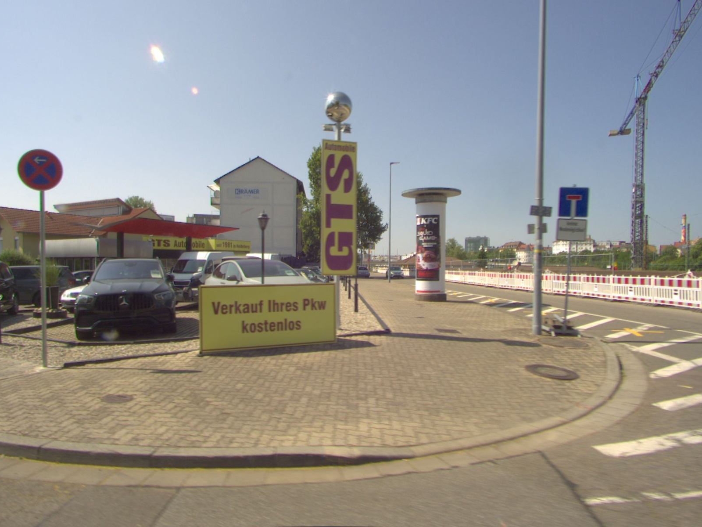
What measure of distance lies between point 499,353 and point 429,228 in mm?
10427

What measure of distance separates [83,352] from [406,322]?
6698mm

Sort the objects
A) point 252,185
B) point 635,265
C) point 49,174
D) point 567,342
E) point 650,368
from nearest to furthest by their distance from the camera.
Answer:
point 49,174 < point 650,368 < point 567,342 < point 252,185 < point 635,265

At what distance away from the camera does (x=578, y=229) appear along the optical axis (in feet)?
30.0

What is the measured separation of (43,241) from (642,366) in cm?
3839

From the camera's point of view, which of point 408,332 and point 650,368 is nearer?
point 650,368

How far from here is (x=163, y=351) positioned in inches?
278

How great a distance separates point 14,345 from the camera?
7.67 m

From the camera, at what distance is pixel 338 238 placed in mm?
8673

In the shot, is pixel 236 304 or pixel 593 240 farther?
pixel 593 240

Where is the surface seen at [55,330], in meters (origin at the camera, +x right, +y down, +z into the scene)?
(-7.10, 1.55, 9.93)

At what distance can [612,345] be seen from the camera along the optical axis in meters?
8.82

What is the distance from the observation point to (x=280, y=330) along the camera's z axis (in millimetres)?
7363

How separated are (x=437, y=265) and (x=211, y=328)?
1203 centimetres

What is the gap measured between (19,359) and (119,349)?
4.87 feet

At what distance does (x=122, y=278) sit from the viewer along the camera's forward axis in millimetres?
9450

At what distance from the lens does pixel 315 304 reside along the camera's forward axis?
7.62 metres

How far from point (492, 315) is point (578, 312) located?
147 inches

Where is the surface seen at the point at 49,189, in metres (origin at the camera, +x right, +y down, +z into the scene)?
(-4.56, -1.08, 6.29)

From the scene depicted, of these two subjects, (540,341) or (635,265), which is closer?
(540,341)

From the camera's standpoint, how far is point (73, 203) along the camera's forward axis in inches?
1894

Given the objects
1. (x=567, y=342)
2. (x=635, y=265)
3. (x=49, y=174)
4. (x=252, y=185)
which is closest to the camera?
(x=49, y=174)

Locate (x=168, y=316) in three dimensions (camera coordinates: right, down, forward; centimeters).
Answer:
(-387, 108, 890)
